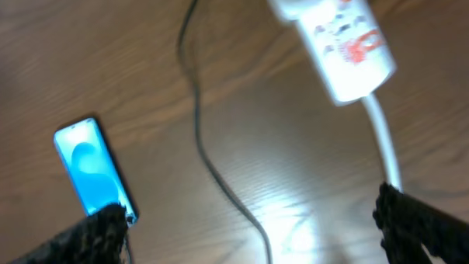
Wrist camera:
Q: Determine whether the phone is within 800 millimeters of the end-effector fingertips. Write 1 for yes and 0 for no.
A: 1
